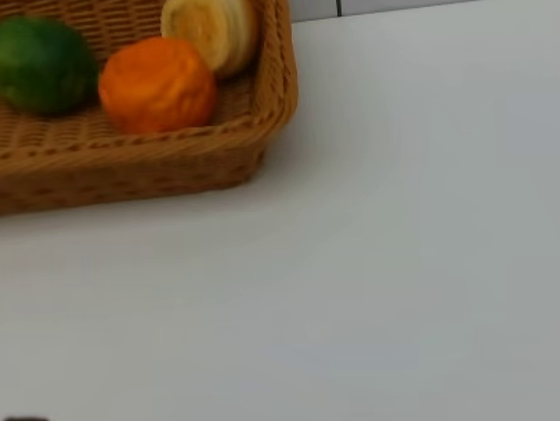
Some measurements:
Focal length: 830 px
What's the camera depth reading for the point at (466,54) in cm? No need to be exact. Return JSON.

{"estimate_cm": 63}

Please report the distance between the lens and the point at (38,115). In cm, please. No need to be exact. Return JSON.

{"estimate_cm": 61}

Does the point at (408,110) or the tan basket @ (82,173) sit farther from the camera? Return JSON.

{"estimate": "point at (408,110)"}

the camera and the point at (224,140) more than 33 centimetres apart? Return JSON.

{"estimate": true}

